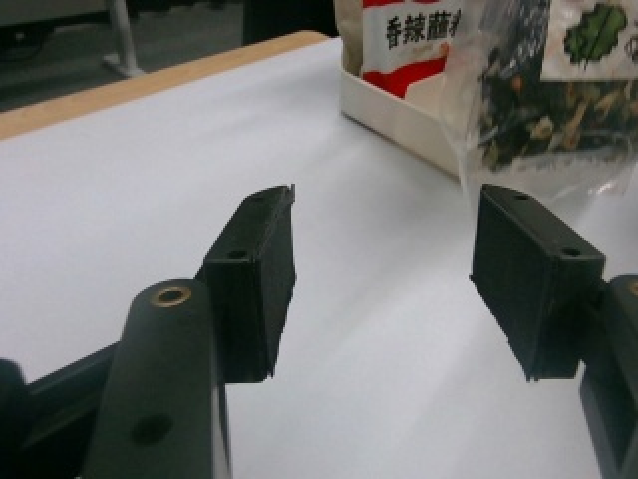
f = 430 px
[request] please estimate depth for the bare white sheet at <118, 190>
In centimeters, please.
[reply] approximately 34.4 centimeters
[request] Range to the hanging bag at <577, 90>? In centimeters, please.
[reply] approximately 21.8 centimeters
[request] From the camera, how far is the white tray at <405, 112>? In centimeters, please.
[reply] approximately 39.8 centimeters
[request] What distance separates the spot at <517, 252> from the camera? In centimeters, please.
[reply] approximately 8.8 centimeters
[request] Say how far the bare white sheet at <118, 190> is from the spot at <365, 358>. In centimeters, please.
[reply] approximately 22.6 centimeters
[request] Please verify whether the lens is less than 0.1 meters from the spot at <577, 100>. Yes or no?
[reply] no
